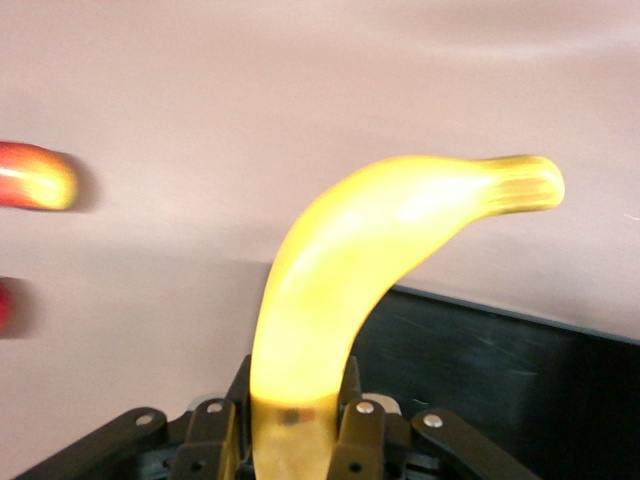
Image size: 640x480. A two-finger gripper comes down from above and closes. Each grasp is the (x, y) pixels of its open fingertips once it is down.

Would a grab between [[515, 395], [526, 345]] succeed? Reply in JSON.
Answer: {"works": false, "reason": "misses"}

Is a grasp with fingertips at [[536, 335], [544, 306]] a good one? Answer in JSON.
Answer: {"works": true}

